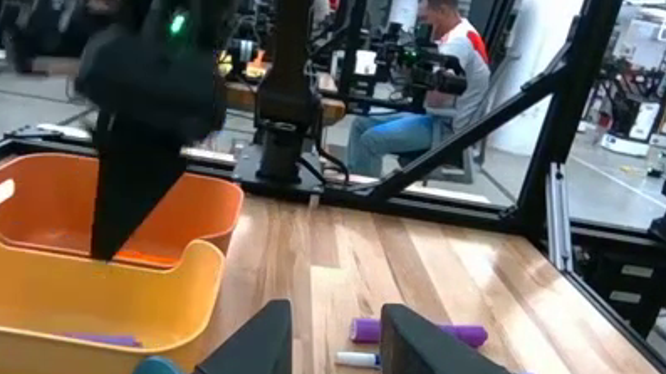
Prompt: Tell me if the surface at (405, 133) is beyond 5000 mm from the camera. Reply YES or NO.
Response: NO

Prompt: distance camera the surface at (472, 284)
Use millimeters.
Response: 617 mm

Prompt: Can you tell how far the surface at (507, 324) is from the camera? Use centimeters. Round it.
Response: 54 cm

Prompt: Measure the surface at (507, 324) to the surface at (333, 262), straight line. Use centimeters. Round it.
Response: 19 cm

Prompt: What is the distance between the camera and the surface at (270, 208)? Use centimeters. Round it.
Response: 74 cm

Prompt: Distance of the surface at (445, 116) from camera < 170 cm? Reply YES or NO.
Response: NO

